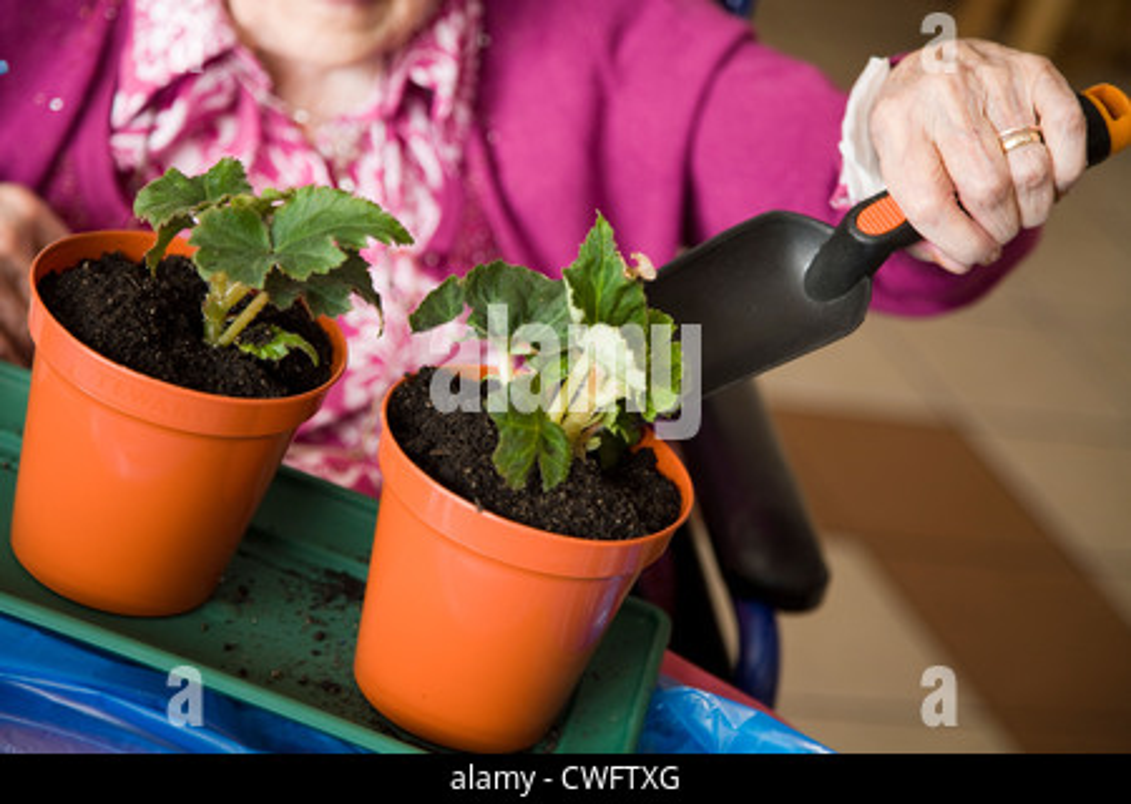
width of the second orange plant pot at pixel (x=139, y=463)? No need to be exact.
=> around 12 cm
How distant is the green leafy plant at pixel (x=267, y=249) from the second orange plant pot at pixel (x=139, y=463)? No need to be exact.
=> around 10 cm
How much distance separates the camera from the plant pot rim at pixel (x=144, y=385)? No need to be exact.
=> around 74 cm
